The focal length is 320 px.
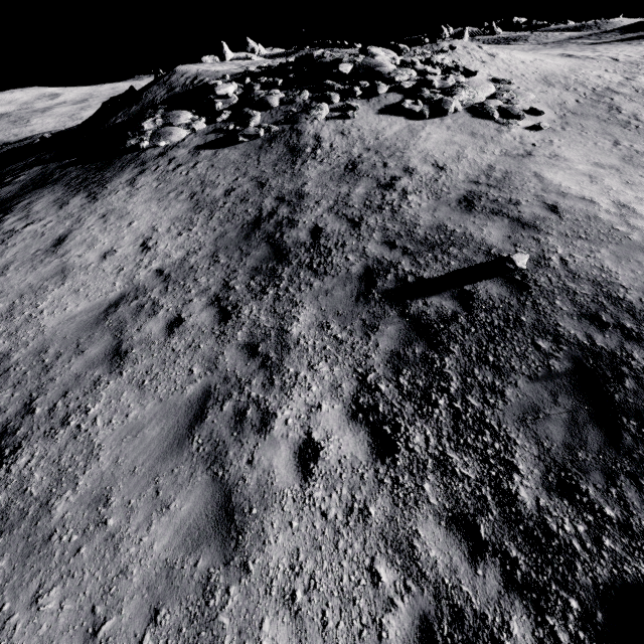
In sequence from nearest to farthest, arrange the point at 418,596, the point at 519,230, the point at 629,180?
the point at 418,596
the point at 519,230
the point at 629,180

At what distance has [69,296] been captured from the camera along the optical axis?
7.84 meters

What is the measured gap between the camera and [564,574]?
320 cm

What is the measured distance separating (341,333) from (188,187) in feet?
28.5

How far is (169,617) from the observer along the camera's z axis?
3.19 m

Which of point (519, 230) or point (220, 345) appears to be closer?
point (220, 345)

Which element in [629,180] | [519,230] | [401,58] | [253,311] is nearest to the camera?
[253,311]

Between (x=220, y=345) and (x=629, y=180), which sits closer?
(x=220, y=345)

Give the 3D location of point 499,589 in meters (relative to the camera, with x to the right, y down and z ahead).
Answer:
(1.73, 2.61, 3.14)

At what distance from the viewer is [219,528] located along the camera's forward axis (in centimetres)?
372

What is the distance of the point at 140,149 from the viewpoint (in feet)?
45.3

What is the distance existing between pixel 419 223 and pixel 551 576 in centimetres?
699

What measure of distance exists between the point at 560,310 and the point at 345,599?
544cm

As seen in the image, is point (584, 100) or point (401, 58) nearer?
point (584, 100)

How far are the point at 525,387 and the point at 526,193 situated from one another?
21.0ft

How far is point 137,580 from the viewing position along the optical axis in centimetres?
348

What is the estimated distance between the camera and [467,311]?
591cm

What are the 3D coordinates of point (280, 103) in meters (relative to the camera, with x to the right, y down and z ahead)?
(-1.90, -9.96, 14.66)

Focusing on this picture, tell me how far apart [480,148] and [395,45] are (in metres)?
11.1

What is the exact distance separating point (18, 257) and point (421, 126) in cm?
1425

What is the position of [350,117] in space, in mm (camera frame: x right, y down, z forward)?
(1174, -8381, 13180)

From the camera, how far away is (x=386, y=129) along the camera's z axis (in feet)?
41.4

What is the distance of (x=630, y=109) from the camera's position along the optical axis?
533 inches
